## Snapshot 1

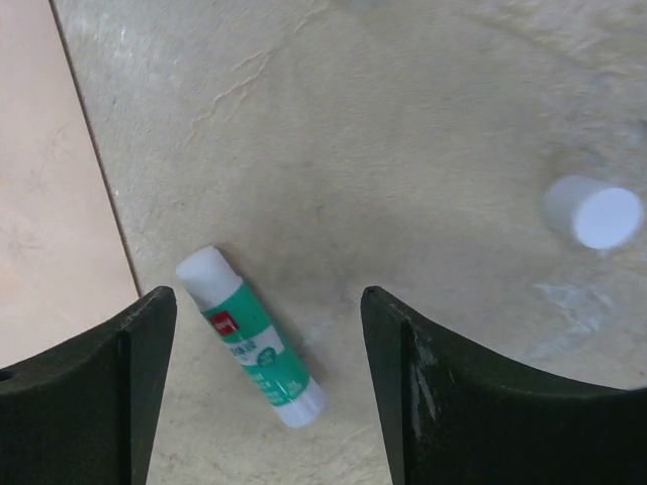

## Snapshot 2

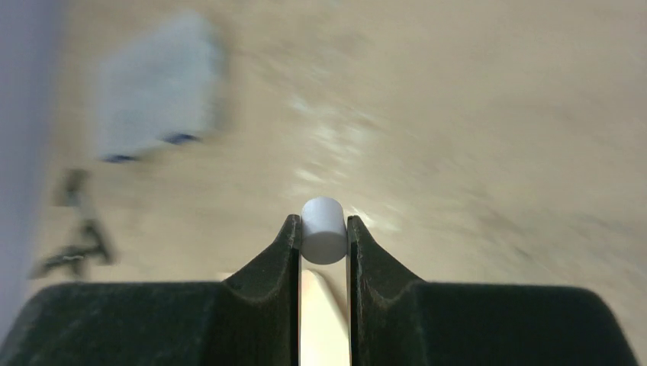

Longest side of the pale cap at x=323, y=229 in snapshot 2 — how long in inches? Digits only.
1.1

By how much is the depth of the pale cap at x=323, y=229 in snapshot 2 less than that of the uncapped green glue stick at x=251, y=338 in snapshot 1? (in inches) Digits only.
1.3

